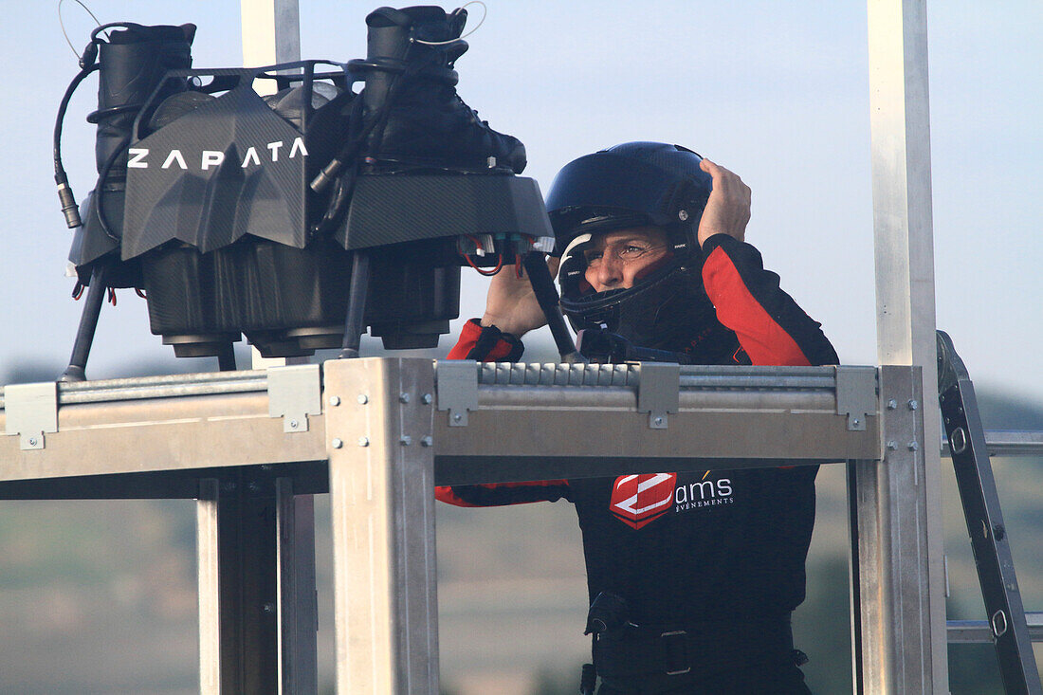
Looking through the camera, the red and black sleeve @ (498, 491) is about 8.9 ft away.
The distance from the camera to the dark blue helmet is 8.5 ft.
The actual distance between the ams évènements logo @ (664, 496) and the red and black sleeve @ (498, 491) is close to 0.9 ft.
Of the ams évènements logo and point (173, 224), the more remote from the camera is the ams évènements logo.
The range from the camera to the black racing suit is 8.5 ft.
The distance separating the dark blue helmet @ (624, 207) and the black racing suit @ (694, 520) is roughly 1.6 ft.
From the viewpoint of this photo, point (393, 95) is 6.2 ft away.
